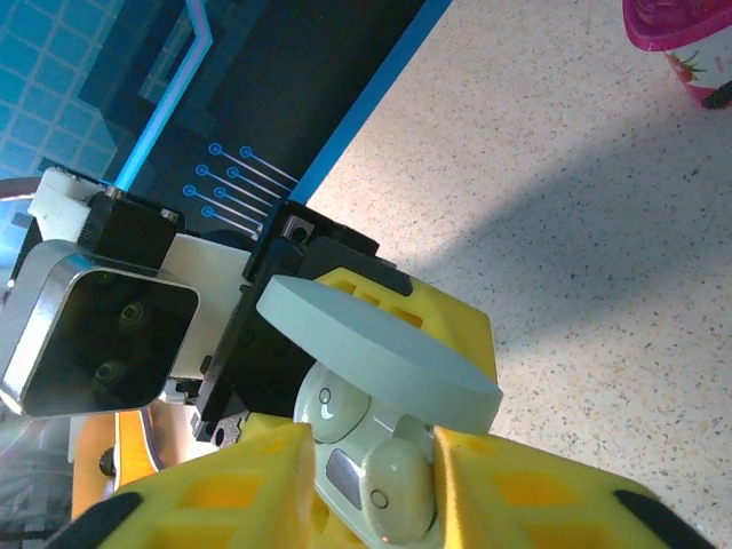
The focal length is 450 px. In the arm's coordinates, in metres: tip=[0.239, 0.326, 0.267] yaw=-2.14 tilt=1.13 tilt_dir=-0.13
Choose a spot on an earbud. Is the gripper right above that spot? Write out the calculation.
Earbud: pixel (397, 492)
Where the gripper would land: (374, 445)
Error right in the picture: about 0.005 m
Error up in the picture: about -0.010 m
Picture right, in the arm's axes = (cos(yaw), sin(yaw)) = (cos(-2.14), sin(-2.14)) = (-0.539, -0.842)
Picture up, in the arm's axes = (-sin(yaw), cos(yaw)) = (0.842, -0.539)
Move = error right * picture right + error up * picture up = 0.005 * (-0.539, -0.842) + (-0.010) * (0.842, -0.539) = (-0.011, 0.001) m
Goal = tip + move = (0.239, 0.326) + (-0.011, 0.001) = (0.228, 0.327) m
Distance to move = sqrt((-0.011)^2 + 0.001^2) = 0.011 m
Lined up (within 0.02 m)? 0.011 < 0.02, so yes
